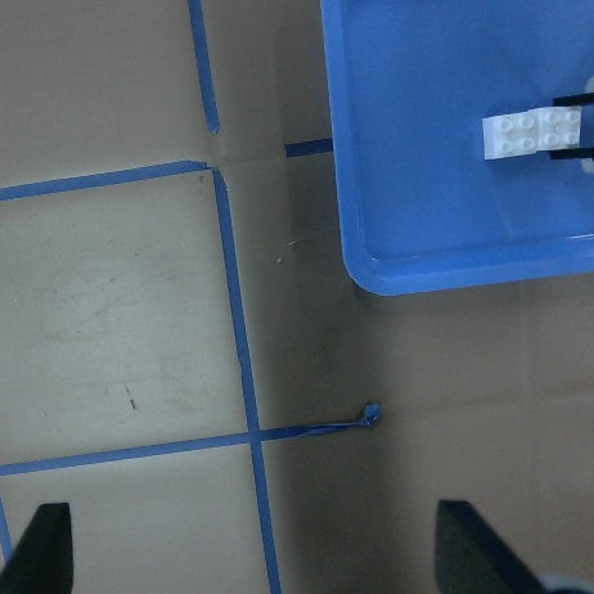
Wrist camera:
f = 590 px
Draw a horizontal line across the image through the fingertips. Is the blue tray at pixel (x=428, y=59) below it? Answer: No.
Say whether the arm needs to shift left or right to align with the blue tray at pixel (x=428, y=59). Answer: From what I can see, right.
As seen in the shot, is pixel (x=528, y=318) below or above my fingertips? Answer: In the shot, pixel (x=528, y=318) is above the fingertips.
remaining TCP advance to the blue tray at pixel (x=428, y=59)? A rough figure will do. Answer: Still 33 cm.
